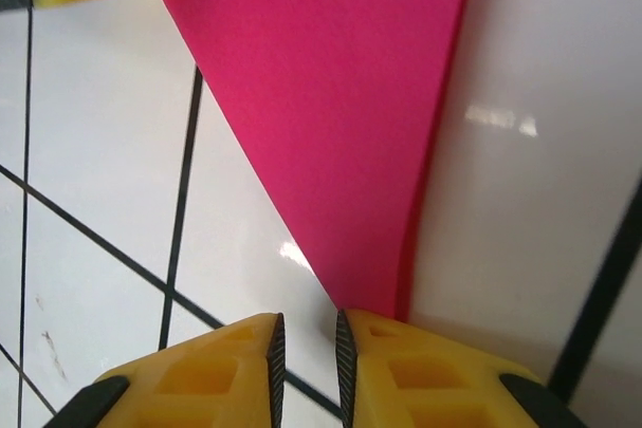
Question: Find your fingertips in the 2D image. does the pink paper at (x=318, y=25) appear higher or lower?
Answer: In the 2D image, the pink paper at (x=318, y=25) appears higher than the fingertips.

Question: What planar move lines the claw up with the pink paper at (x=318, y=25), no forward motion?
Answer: Just 1 mm to the right and 62 mm up.

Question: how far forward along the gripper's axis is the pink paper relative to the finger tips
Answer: Around 27 mm to go.

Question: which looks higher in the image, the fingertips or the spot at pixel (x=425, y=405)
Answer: The fingertips are higher in the image.

